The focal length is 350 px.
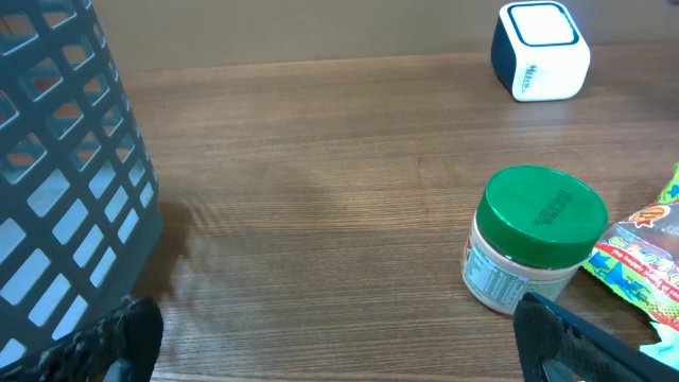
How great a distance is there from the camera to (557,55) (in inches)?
16.11

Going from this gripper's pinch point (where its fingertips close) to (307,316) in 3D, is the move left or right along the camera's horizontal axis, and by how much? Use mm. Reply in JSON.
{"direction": "left", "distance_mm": 23}

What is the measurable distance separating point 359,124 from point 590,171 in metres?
0.25

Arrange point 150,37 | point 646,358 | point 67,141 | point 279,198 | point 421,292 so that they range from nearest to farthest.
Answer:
1. point 646,358
2. point 67,141
3. point 421,292
4. point 279,198
5. point 150,37

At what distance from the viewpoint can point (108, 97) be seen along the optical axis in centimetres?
23.0

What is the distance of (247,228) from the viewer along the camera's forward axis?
31.6 centimetres

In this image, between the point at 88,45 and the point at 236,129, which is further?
the point at 236,129

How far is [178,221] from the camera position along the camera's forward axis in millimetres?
328

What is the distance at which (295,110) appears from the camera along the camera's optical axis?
46.6 centimetres

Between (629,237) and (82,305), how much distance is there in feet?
1.23

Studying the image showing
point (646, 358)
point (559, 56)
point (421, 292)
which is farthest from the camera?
point (559, 56)

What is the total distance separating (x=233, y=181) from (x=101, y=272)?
160 millimetres

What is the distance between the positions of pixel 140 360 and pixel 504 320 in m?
0.23

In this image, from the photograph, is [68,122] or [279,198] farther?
[279,198]

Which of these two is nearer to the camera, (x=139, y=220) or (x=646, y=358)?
(x=646, y=358)

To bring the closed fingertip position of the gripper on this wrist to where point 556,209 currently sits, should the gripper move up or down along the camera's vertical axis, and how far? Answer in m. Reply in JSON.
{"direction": "up", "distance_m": 0.023}

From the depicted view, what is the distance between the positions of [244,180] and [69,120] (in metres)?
0.17

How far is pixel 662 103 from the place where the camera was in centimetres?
42.1

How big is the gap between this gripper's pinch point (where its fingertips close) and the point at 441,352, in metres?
0.16

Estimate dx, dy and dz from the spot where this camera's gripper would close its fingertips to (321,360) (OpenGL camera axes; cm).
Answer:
(-1.1, -7.7, -13.1)

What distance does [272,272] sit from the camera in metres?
0.28

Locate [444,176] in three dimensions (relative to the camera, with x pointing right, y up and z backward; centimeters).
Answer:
(10.5, 1.5, -35.0)

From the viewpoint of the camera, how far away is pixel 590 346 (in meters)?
0.07

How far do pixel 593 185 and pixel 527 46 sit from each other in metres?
0.20

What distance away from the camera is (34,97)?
0.595 ft

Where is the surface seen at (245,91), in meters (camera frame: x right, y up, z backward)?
(-0.143, 0.151, -0.518)

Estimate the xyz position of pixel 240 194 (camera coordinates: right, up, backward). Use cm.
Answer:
(-10.2, -0.3, -35.0)
